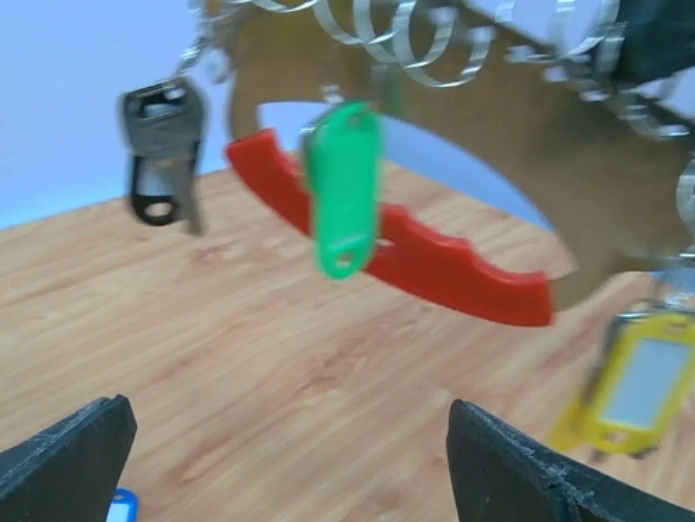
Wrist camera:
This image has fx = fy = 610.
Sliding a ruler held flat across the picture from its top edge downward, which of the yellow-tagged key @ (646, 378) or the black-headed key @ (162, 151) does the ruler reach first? the black-headed key
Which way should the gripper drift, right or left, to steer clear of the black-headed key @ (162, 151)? right
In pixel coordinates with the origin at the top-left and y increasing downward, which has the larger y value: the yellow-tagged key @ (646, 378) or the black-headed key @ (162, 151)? the yellow-tagged key
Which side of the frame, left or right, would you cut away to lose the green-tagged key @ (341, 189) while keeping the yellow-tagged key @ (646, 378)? left
